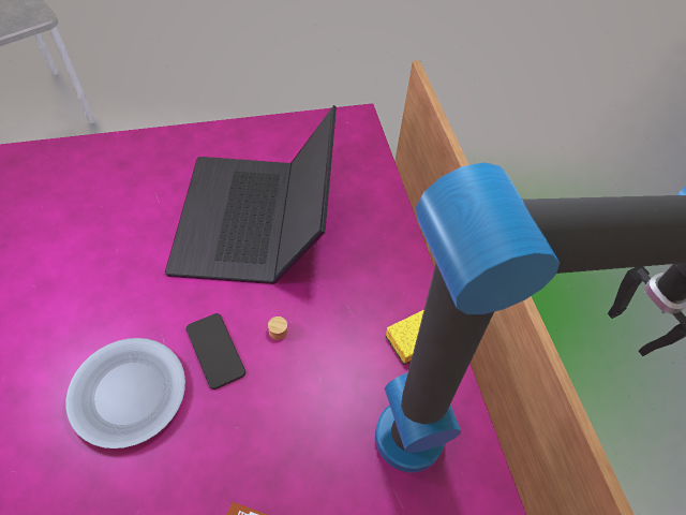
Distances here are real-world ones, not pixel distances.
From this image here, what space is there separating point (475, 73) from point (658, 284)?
6.820ft

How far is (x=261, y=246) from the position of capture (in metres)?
1.235

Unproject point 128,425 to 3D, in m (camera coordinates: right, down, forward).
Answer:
(-0.388, 0.303, 1.006)

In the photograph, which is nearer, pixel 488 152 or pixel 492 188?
pixel 492 188

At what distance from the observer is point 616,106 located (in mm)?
2521

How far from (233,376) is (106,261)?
39.9 centimetres

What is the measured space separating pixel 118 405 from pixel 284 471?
33.1cm

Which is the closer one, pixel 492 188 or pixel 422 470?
pixel 492 188

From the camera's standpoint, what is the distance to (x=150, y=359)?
3.530 feet

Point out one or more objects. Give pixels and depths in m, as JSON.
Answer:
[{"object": "cylinder", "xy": [278, 327], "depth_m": 1.106}, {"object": "plate", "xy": [125, 393], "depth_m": 1.040}, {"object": "phone", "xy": [215, 351], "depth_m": 1.092}, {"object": "laptop", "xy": [254, 214], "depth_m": 1.286}]

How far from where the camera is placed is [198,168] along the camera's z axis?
1358mm

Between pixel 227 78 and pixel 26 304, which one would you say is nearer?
pixel 26 304

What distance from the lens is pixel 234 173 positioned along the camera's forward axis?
1.354 meters

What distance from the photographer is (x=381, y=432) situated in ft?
3.250

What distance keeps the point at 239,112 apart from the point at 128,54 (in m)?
0.656

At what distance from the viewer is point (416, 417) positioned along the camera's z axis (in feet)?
2.741

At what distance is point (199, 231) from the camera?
49.26 inches

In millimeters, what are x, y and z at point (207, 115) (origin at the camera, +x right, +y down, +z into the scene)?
(-573, -600, 2357)
